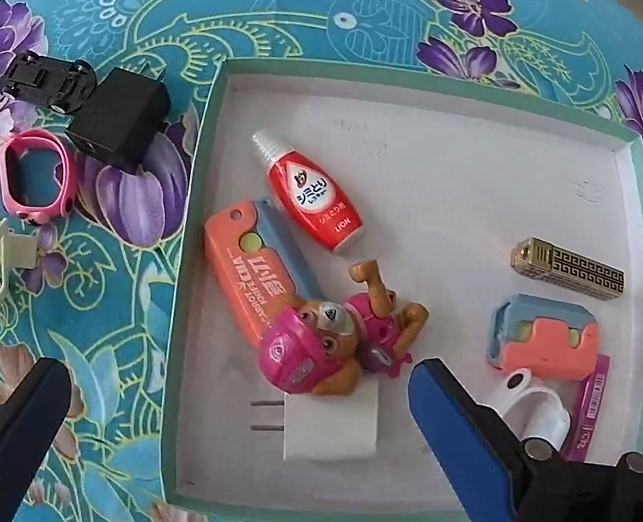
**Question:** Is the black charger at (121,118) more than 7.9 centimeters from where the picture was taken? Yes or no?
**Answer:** yes

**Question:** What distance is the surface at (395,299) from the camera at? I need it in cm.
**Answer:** I'd say 20.2 centimeters.

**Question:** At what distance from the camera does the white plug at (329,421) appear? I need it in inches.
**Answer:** It's roughly 6.8 inches from the lens.

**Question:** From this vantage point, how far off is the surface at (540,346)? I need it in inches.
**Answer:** The depth is 7.7 inches.

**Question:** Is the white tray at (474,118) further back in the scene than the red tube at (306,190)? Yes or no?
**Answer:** yes

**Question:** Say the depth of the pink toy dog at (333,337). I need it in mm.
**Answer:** The depth is 156 millimeters.

